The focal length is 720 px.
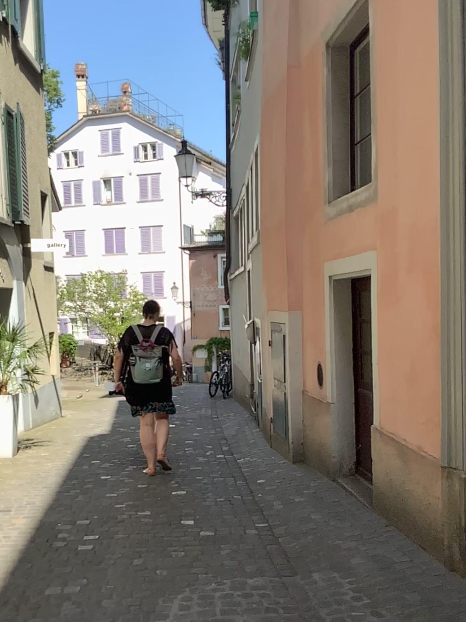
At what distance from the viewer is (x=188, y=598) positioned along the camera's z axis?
3445 mm

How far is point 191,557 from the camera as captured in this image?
13.4ft

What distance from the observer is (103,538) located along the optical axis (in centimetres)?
449

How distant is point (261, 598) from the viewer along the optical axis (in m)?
3.44

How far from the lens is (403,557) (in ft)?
12.5

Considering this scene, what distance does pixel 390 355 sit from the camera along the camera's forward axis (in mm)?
4426

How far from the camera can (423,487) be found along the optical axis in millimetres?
3883

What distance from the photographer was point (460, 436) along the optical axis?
3521 mm

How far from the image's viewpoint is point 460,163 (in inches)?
138

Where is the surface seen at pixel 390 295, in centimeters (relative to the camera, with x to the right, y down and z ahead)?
(95, -9, 441)

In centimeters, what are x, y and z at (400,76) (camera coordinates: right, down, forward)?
(95, -134, 423)

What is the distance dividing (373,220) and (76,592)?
2878 mm

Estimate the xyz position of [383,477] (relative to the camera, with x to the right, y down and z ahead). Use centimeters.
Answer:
(96, 106, 455)
